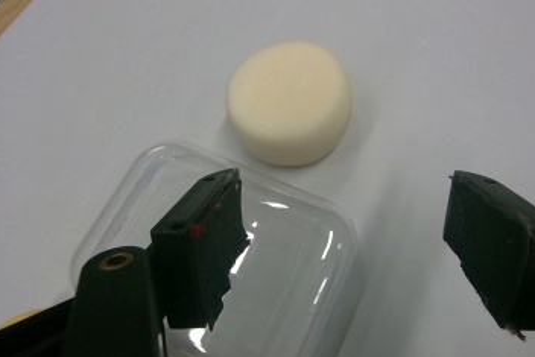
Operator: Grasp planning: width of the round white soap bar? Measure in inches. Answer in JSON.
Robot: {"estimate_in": 2.5}
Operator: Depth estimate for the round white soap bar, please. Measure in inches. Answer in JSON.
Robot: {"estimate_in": 6.4}
